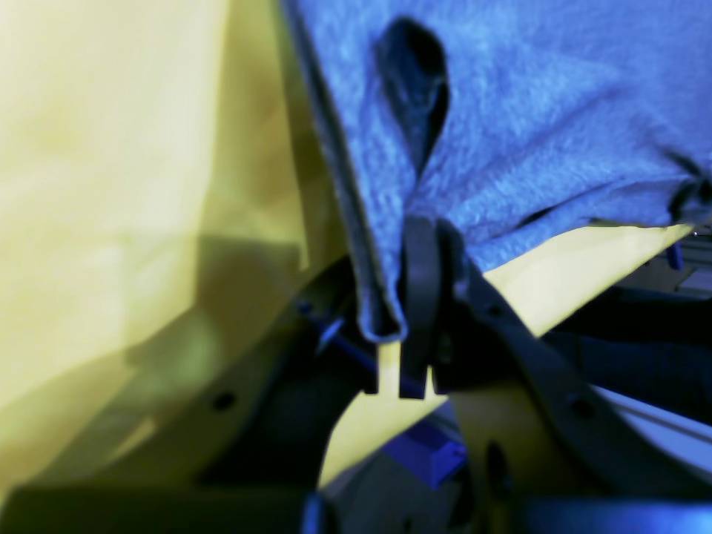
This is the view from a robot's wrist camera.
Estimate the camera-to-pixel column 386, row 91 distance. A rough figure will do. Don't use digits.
Twelve centimetres.
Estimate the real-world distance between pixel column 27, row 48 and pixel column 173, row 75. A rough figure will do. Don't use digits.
Three centimetres.
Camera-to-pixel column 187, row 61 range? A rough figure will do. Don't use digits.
Ten centimetres.
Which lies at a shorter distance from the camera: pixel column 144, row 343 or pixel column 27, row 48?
Pixel column 27, row 48.
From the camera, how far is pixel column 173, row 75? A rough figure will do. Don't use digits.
Ten centimetres.
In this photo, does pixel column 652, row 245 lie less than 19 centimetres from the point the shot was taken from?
No.
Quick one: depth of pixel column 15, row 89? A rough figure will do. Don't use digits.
Nine centimetres.
